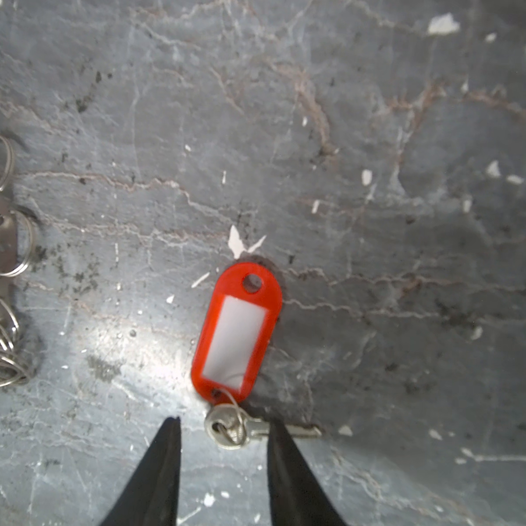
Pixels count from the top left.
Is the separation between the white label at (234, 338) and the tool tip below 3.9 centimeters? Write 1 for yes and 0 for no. 1
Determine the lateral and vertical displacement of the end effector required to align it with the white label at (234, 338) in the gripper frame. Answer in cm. 0.5 centimeters to the right, 2.1 centimeters up
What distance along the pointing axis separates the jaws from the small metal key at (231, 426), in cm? ~0.8 centimeters
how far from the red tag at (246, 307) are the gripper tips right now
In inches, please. ~1.5 inches
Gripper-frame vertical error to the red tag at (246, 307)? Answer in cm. 3.2 centimeters up
